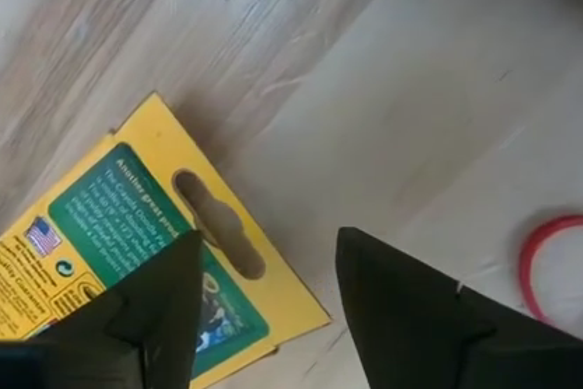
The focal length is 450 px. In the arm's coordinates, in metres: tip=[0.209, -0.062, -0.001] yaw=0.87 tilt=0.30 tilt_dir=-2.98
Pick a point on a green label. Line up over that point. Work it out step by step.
Green label: at (116, 216)
Spot straight below the gripper: (278, 241)
Gap right in the image: about -0.040 m
Gap up in the image: about 0.007 m
Image right, in the arm's axes = (cos(yaw), sin(yaw)) = (cos(0.87), sin(0.87)) = (0.645, 0.764)
Image up, in the arm's axes = (-sin(yaw), cos(yaw)) = (-0.764, 0.645)
Move = gap right * image right + gap up * image up = -0.040 * (0.645, 0.764) + 0.007 * (-0.764, 0.645) = (-0.031, -0.026) m
New position = tip + move = (0.209, -0.062) + (-0.031, -0.026) = (0.178, -0.088) m
Length of the move = sqrt((-0.031)^2 + (-0.026)^2) = 0.040 m
Lined up before the move (within 0.02 m)? 0.040 >= 0.02, so no
